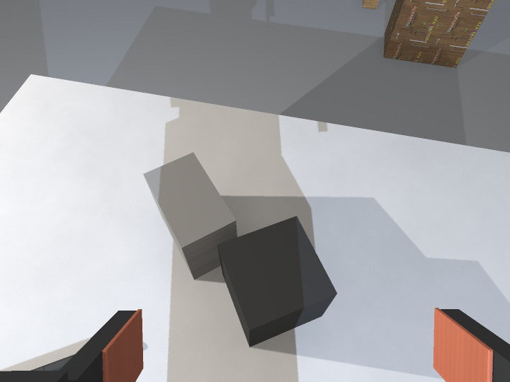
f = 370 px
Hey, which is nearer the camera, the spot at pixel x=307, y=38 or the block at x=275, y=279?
the block at x=275, y=279

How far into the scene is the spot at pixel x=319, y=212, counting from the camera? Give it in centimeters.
approximately 30.9 centimeters

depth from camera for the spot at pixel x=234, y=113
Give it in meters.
approximately 0.368 meters

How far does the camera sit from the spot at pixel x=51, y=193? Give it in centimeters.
approximately 31.6 centimeters

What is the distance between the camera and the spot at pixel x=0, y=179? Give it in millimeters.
approximately 323 millimeters

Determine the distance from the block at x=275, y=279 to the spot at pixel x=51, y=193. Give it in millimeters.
approximately 215 millimeters

